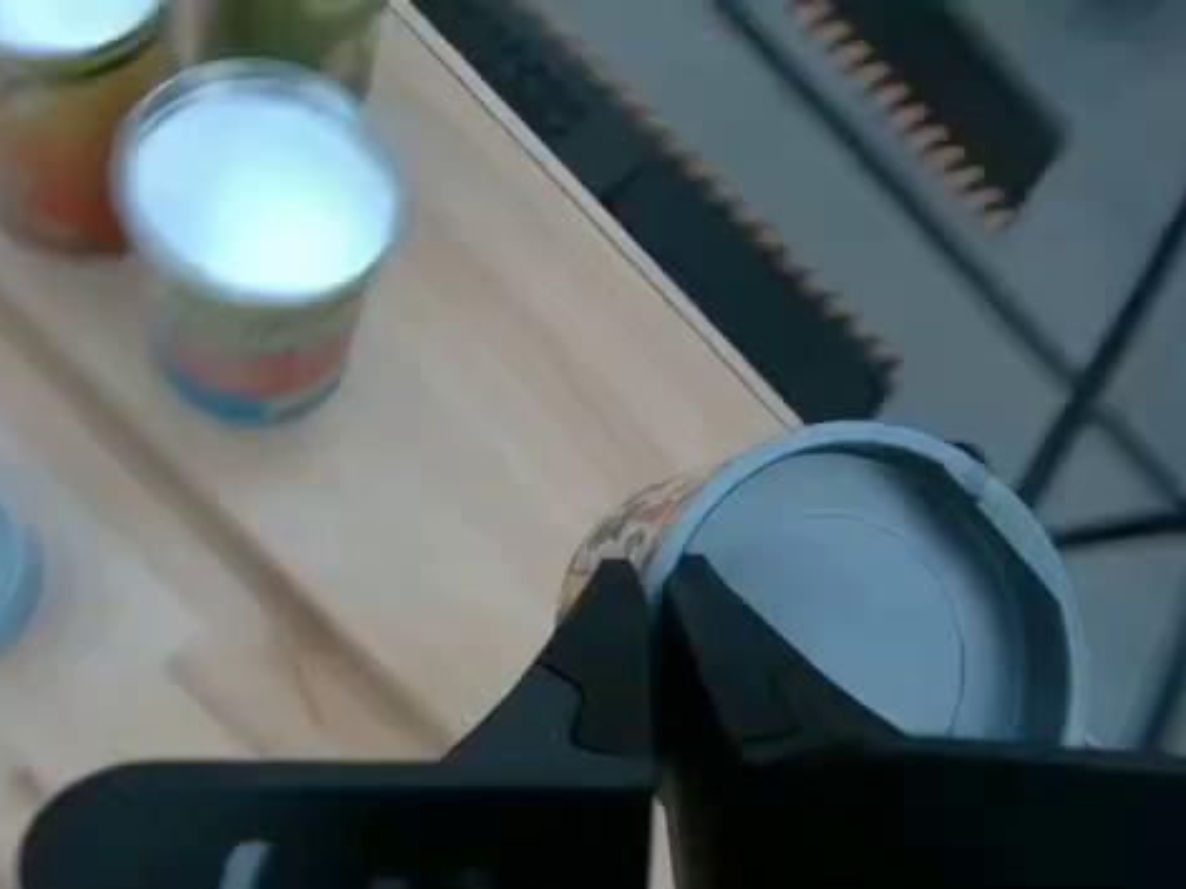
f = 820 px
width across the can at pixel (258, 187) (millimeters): 63
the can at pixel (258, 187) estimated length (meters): 0.107
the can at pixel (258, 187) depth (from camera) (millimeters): 206
